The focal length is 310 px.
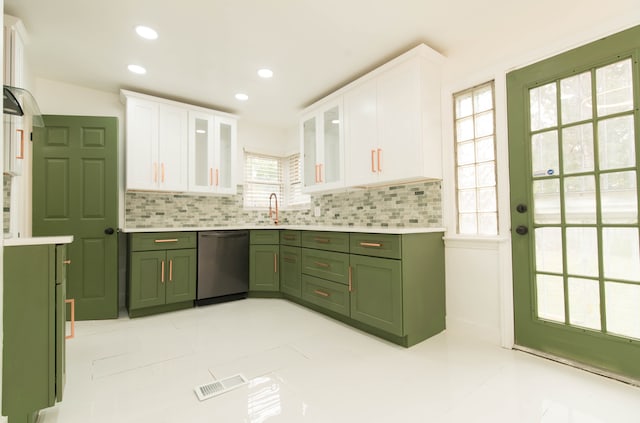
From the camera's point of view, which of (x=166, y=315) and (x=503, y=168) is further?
(x=166, y=315)

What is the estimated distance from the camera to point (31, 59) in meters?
2.89

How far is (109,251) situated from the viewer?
318 cm

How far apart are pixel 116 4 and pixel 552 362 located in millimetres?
3911

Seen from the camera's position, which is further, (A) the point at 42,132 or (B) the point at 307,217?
(B) the point at 307,217

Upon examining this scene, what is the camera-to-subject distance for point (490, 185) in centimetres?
252

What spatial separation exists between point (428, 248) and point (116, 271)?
10.2 ft

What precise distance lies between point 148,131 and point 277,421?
3.30 m

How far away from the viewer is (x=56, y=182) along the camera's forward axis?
3057 millimetres

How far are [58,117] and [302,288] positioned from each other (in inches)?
119

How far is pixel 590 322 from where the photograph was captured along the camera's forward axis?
198cm

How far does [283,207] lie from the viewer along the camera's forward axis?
502cm

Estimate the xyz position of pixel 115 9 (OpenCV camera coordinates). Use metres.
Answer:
(-1.48, -1.46, 2.21)

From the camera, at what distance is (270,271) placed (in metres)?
3.83

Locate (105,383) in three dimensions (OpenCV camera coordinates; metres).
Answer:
(-1.31, 1.05, 1.87)

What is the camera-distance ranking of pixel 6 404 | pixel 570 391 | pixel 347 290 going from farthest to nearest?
pixel 347 290 → pixel 570 391 → pixel 6 404

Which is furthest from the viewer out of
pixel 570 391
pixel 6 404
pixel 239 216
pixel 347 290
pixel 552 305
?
pixel 239 216

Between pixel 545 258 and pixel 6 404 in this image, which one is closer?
pixel 6 404

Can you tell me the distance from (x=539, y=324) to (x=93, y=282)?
3.99 meters

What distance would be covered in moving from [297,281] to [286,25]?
8.22 feet

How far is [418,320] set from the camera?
2455 millimetres

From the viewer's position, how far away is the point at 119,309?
135 inches

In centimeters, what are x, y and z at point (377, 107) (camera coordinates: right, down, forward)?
(55, -100, 294)
